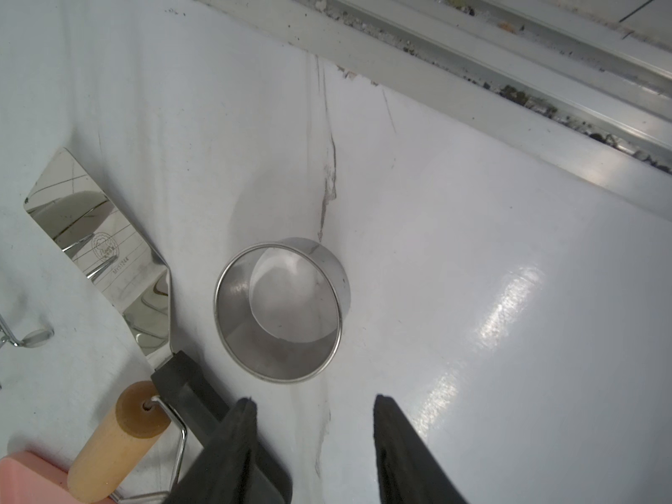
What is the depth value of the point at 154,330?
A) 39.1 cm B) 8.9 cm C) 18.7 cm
C) 18.7 cm
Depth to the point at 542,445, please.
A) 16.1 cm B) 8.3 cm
A) 16.1 cm
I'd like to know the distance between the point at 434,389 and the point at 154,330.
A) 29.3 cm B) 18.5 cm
B) 18.5 cm
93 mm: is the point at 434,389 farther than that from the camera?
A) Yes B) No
A) Yes
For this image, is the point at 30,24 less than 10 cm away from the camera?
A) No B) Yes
A) No
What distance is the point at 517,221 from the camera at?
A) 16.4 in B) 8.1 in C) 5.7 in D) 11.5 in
C) 5.7 in
